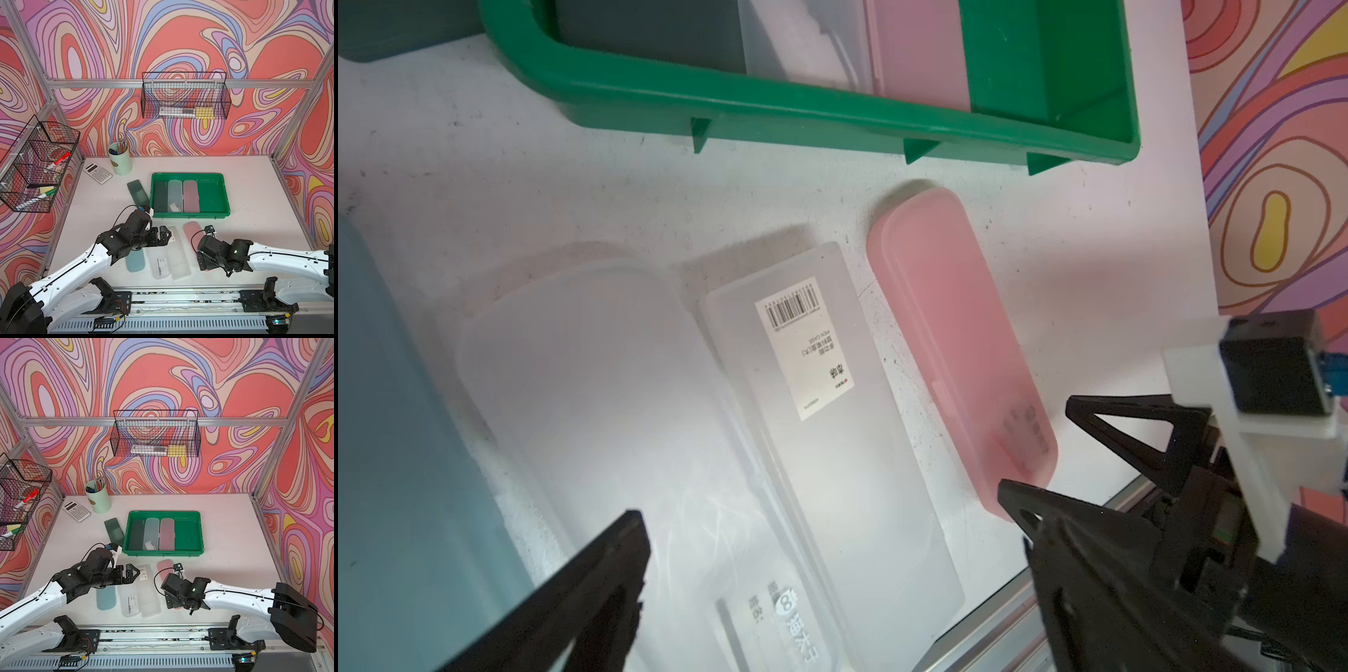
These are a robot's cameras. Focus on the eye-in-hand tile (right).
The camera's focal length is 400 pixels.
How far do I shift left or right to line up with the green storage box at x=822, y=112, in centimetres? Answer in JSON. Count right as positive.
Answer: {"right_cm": -0.6}
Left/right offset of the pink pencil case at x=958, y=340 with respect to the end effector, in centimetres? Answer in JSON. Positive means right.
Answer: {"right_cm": 7.5}
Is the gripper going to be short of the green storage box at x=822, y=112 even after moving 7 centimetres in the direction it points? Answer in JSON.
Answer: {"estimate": true}
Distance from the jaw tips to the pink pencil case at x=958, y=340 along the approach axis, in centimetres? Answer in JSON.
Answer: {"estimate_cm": 15.1}
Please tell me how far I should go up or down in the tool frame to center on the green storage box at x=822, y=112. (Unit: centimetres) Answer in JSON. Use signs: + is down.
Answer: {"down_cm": -8.2}
